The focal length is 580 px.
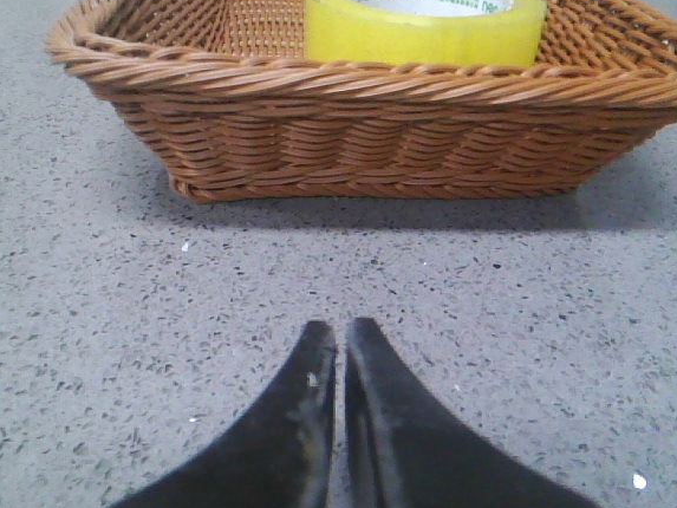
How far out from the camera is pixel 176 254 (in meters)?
0.21

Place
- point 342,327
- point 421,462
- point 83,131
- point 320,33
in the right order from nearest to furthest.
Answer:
point 421,462 < point 342,327 < point 320,33 < point 83,131

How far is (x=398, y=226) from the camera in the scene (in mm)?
232

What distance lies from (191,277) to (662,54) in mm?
206

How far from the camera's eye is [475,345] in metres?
0.18

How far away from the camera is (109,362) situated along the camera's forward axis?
171 millimetres

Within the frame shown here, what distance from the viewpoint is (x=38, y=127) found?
11.00 inches

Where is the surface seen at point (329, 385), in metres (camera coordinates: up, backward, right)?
(-0.019, -0.084, -0.001)

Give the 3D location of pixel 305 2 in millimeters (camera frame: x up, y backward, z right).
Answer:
(115, -262, -15)

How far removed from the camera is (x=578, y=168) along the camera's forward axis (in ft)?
0.76

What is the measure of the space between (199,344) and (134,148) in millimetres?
130

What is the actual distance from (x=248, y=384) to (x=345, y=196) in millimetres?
102

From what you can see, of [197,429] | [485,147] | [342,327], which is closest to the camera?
[342,327]

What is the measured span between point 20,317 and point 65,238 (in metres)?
0.04

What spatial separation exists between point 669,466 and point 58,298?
0.602 ft

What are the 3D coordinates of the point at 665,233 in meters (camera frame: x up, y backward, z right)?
(0.009, -0.239, 0.133)

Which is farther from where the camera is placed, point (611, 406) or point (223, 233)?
point (223, 233)

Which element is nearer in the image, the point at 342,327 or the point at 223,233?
the point at 342,327

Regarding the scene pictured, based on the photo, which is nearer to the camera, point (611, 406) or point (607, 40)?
point (611, 406)

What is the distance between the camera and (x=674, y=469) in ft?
0.51

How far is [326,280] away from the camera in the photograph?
0.20 metres

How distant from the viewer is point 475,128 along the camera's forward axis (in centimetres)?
20.2

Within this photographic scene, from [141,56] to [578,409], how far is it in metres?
0.16
